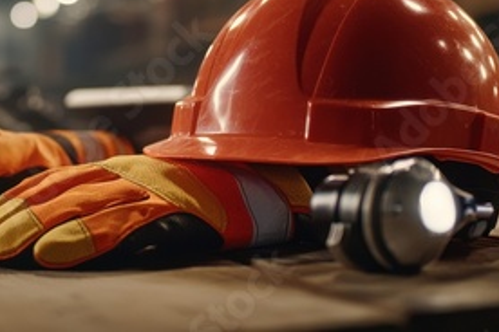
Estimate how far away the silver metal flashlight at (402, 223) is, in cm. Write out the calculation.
Endpoints: (326, 247), (493, 206)
Actual size ~ 8.2 cm
Apparent size = sqrt((493 - 326)**2 + (247 - 206)**2) = 172 px
Focal length ~ 1480 px
Depth = focal length * actual size / apparent size = 1480 * 8.2 / 172 = 70.6 cm
